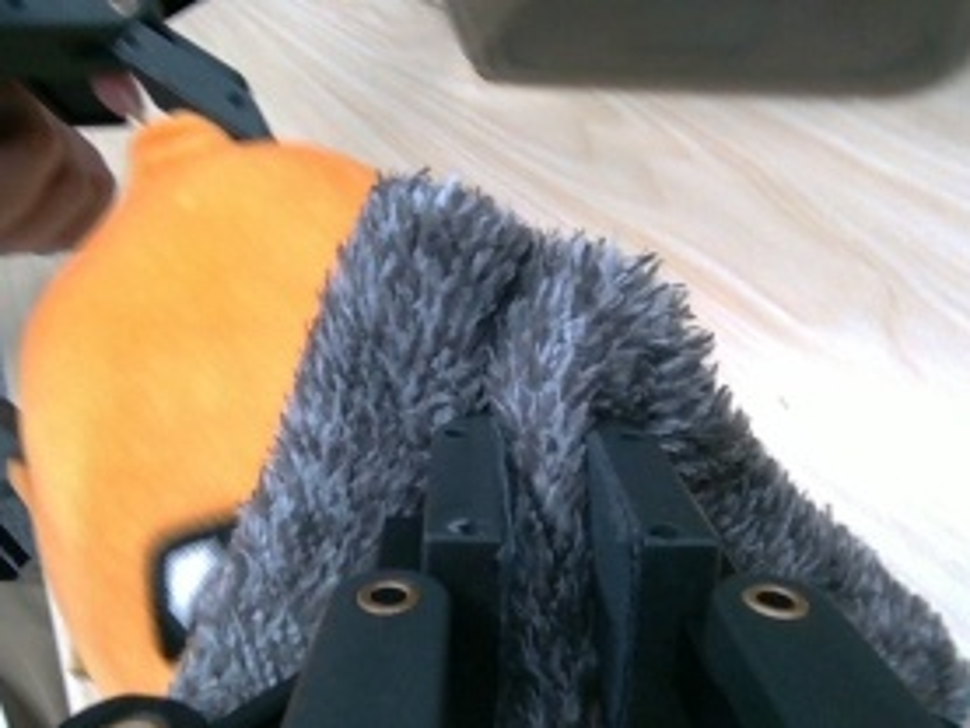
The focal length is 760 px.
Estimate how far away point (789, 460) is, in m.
0.189
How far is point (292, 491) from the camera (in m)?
0.091
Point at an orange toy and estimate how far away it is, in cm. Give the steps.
Location: (148, 435)
Opposite edges: (61, 609), (243, 146)
Apparent size = √((243 - 61)² + (609 - 146)²) = 497 px
Real size ≈ 9.2 cm
Depth = focal length · real size / apparent size = 760 · 9.2 / 497 = 14.1 cm
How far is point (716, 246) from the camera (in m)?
0.238
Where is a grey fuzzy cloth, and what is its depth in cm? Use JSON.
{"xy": [439, 348], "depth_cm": 9.2}
